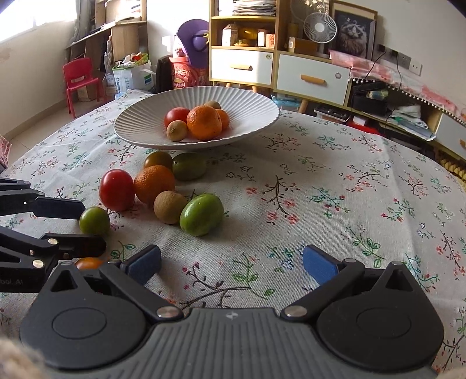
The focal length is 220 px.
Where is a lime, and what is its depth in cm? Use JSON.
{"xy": [203, 213], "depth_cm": 15.0}
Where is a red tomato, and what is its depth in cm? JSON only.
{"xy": [117, 190], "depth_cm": 16.1}
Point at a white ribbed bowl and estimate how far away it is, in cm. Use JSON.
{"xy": [139, 124], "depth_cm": 25.7}
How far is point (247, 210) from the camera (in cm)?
17.7
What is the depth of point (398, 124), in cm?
77.3
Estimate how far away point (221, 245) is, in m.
0.151
